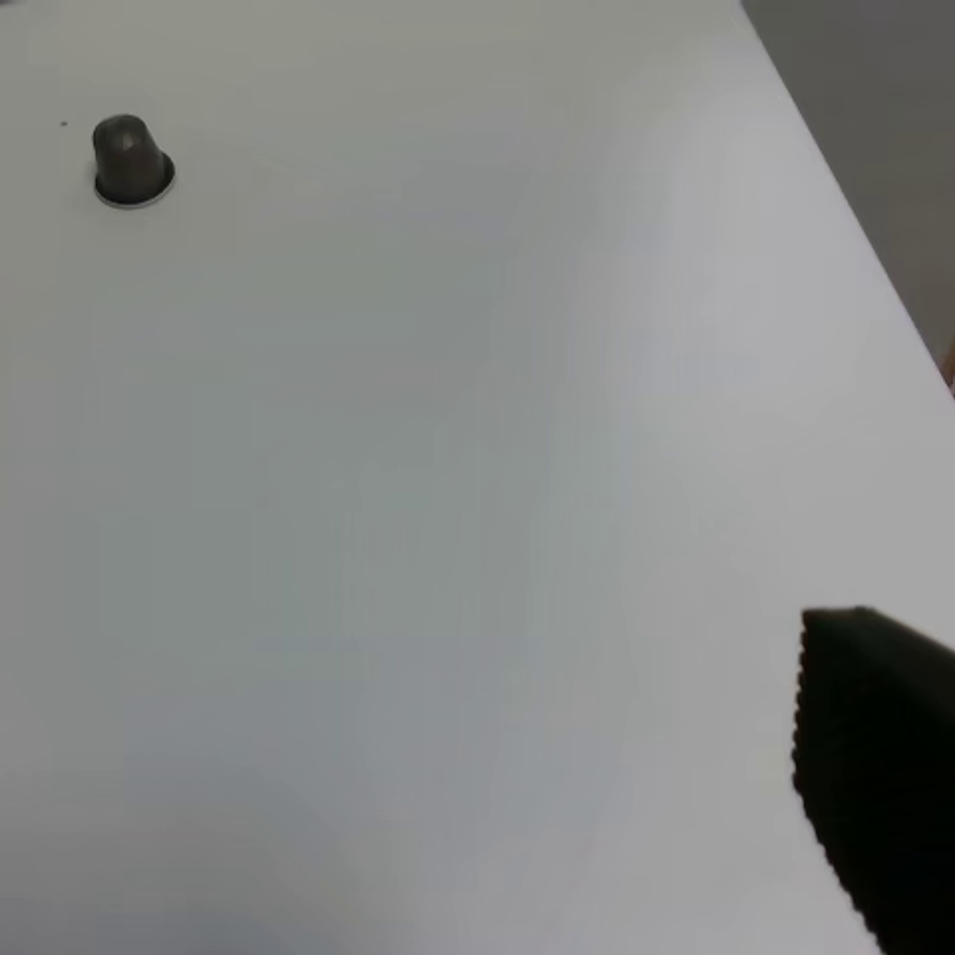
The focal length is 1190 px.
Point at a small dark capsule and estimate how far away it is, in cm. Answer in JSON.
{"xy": [134, 160], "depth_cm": 54.0}
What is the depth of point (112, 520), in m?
0.442
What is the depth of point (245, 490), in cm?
44.7
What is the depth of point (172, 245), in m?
0.535
